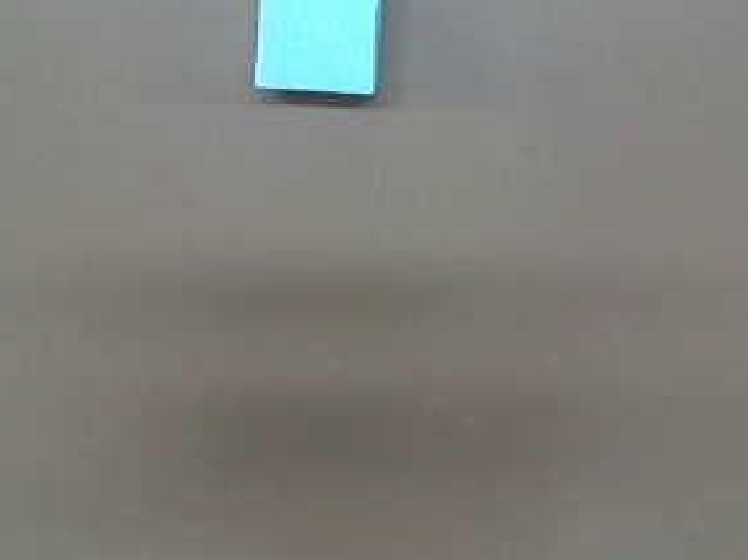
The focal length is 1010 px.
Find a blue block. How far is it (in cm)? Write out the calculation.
Location: (319, 19)
Edges: (260, 28), (380, 35)
Span in pixels = √((380 - 260)² + (35 - 28)²) = 120 px
Real span ≈ 6.1 cm
Distance from the camera = focal length × real span / span in pixels = 1010 × 6.1 / 120 = 51.3 cm
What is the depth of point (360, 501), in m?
0.621
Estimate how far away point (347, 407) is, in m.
0.609
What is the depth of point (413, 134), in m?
0.579
